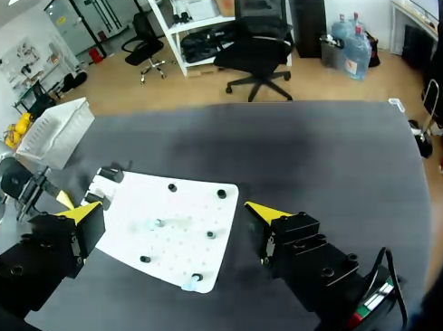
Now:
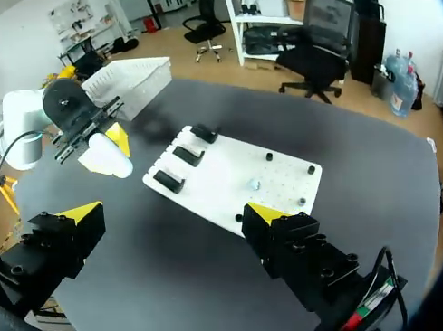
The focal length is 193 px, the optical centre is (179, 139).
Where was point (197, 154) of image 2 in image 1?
[108, 196]
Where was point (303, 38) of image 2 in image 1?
[239, 32]
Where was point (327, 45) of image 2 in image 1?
[265, 32]
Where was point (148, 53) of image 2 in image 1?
[95, 86]
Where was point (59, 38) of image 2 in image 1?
[11, 86]
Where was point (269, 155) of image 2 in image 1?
[172, 186]
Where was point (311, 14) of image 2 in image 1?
[242, 6]
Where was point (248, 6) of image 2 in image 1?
[179, 15]
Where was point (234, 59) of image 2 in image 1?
[178, 71]
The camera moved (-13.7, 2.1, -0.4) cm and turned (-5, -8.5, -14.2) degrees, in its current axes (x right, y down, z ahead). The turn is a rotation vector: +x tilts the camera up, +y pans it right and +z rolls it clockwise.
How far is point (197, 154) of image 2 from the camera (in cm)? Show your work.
Same point in image 1: (108, 196)
Lens distortion: too large to triangulate
Estimated depth ≈ 36.8 cm
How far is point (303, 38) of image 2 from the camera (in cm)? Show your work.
Same point in image 1: (239, 32)
Lens distortion: too large to triangulate
Estimated depth ≈ 127.4 cm
